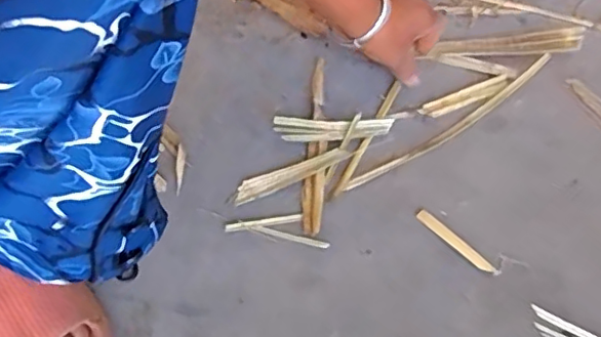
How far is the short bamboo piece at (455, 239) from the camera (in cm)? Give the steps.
Opposite edges: (417, 211), (496, 274)
True size ≈ 8.1 cm
Size in pixels = sqrt((496 - 417)^2 + (274 - 211)^2) = 101 px
Focal length ≈ 600 px
Distance = focal length * true size / size in pixels = 600 * 8.1 / 101 = 48.1 cm
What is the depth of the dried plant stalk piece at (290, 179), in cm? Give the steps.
Opposite edges: (233, 195), (349, 152)
True size ≈ 10.6 cm
Size in pixels = sqrt((349 - 233)^2 + (195 - 152)^2) = 124 px
Distance = focal length * true size / size in pixels = 600 * 10.6 / 124 = 51.3 cm
